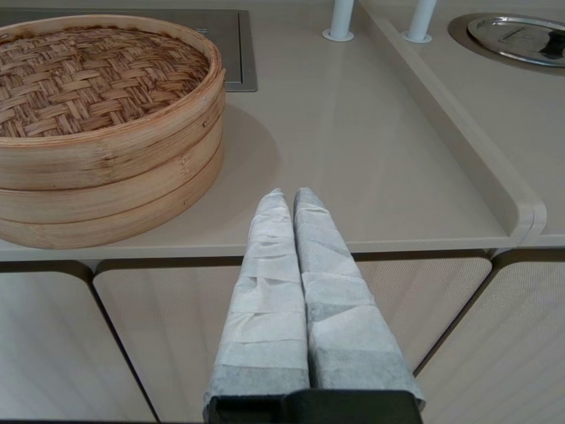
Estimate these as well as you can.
What's the camera's distance to the spot at pixel <192, 278> in m? Digits only. 0.373
Of the spot at pixel <505, 100> and the spot at pixel <119, 27>, which lies nearer to the camera? spot at pixel <119, 27>
Give me the range from the camera to the spot at pixel <48, 220>. Give it in m. Digits only. 0.305
Which sits further from the lens, the spot at pixel <544, 126> or the spot at pixel <213, 195>? spot at pixel <544, 126>
Depth of the spot at pixel <197, 206> from the viewer in m? Digits only. 0.378
